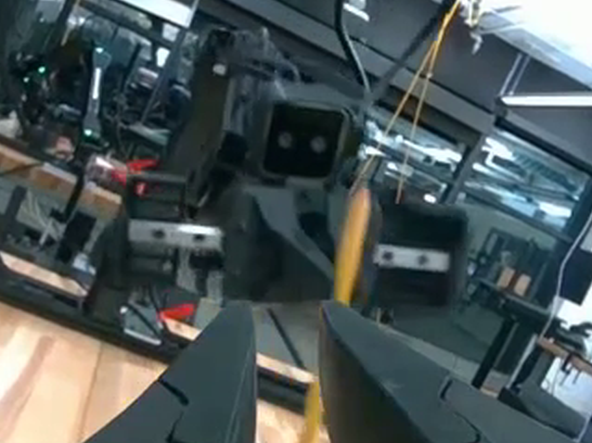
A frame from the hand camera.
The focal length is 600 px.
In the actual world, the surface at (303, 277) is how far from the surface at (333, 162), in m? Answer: Estimated: 0.093 metres.
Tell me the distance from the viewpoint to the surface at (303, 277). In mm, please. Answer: The surface at (303, 277) sits about 259 millimetres away.
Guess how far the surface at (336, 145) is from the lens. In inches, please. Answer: Somewhere near 12.9 inches.
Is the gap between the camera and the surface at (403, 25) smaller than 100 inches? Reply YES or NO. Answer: NO.
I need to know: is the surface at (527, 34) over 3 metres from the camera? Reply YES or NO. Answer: YES.
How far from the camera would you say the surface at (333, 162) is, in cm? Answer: 33.1 centimetres.
